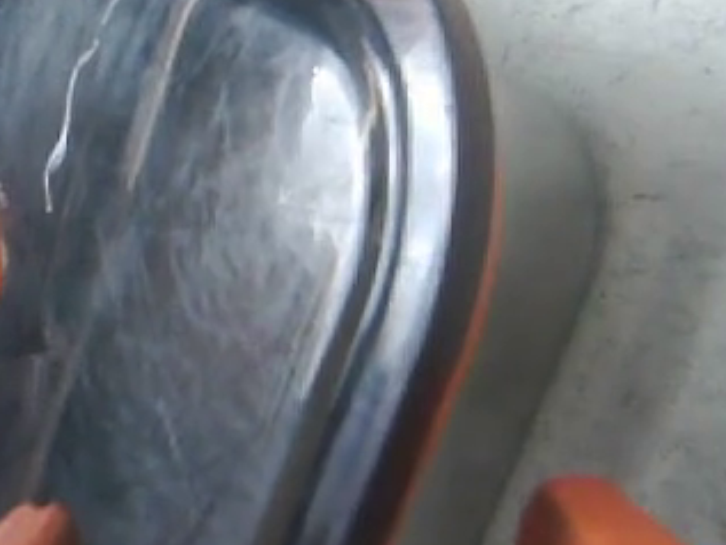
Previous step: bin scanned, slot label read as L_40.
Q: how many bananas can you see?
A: none
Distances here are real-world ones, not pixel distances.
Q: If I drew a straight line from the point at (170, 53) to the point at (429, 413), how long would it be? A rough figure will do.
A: 3 inches.
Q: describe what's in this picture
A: A blurry close-up of a shiny, scuffed metal tray-like object with a rounded rim on a pale grey surface, with orange tips at the bottom edge.
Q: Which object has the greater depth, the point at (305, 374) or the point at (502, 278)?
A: The point at (502, 278).
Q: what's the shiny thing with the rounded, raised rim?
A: looks like a metal tray or pan
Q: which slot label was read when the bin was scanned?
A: L_40
